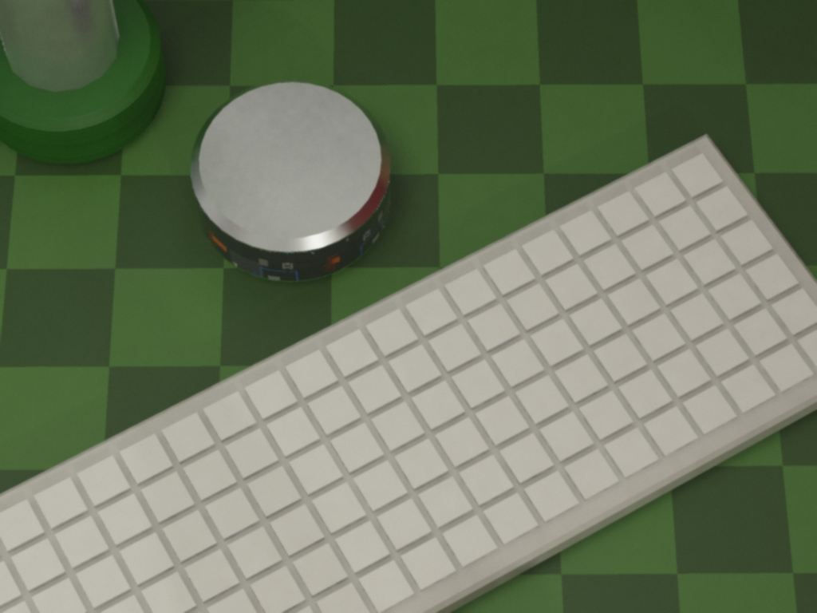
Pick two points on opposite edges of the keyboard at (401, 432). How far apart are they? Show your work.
Actual size ≈ 13.1 cm
Edges: (343, 319), (483, 593)
Size in the image = √((483 - 343)² + (593 - 319)²) = 308 px
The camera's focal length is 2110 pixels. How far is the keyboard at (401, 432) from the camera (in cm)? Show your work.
Distance from the camera = focal length × actual size / size in the image = 2110 × 13.1 / 308 = 89.7 cm
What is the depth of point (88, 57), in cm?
89.3
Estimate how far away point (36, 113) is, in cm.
90.2
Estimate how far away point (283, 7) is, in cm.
97.0
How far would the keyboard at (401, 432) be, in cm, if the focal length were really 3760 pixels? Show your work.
Distance from the camera = focal length × actual size / size in the image = 3760 × 13.1 / 308 = 159.9 cm
